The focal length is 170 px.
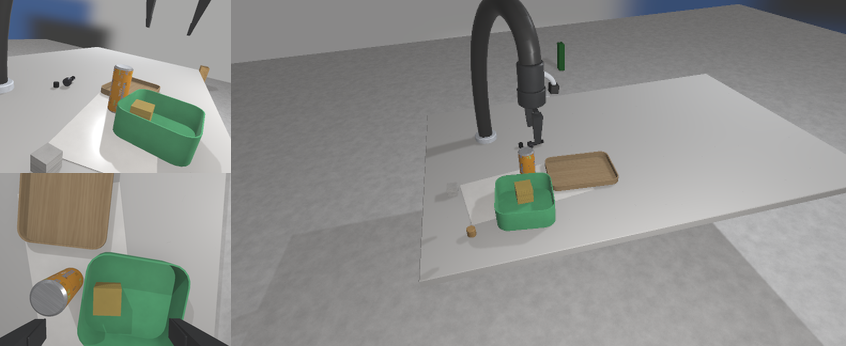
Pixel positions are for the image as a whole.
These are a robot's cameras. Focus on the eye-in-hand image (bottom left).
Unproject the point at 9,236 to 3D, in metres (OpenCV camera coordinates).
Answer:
(-0.223, -0.049, 0.355)

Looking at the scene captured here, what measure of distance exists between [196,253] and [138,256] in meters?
0.125

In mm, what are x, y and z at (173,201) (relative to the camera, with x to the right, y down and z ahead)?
(120, -122, 354)

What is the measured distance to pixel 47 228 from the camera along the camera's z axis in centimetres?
35.1

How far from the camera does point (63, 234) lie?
0.352 metres

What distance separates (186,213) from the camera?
35.7 cm

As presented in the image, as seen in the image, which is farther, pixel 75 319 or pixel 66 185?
pixel 75 319

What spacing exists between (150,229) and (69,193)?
18.3 cm

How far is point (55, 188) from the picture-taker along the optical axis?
344 mm

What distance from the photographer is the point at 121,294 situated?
311 mm

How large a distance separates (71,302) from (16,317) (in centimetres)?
12.7

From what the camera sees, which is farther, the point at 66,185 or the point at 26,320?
the point at 26,320

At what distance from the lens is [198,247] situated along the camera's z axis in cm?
36.3

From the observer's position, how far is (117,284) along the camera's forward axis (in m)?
0.344

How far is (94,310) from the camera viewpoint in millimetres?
313

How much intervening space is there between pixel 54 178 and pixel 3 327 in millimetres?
343
